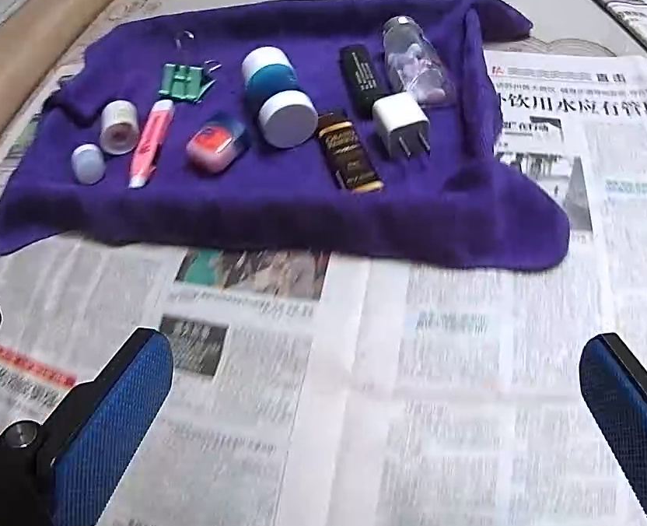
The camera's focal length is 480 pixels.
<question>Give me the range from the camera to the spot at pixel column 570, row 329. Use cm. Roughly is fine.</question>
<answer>22 cm</answer>
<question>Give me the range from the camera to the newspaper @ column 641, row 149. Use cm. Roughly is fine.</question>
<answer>26 cm</answer>
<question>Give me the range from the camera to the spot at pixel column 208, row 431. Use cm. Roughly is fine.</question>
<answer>23 cm</answer>
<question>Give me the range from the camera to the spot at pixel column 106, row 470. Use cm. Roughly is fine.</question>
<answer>8 cm</answer>
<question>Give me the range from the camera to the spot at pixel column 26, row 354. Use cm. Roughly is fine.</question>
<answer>26 cm</answer>
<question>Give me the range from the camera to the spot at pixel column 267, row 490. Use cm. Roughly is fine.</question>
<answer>21 cm</answer>
